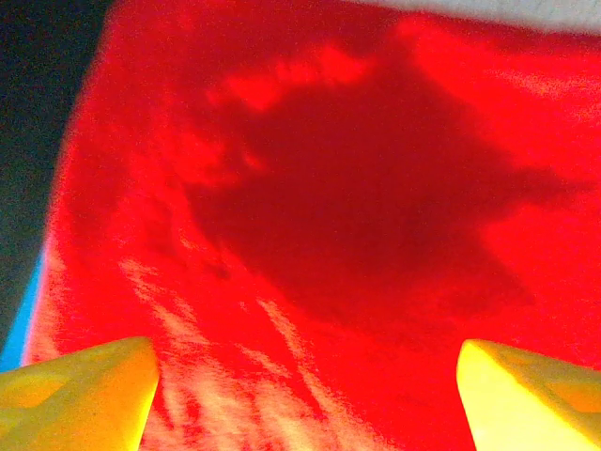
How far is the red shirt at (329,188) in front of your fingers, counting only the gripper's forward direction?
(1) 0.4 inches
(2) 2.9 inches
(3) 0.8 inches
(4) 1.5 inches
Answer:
2
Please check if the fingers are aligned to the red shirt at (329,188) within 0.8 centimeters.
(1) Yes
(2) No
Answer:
2
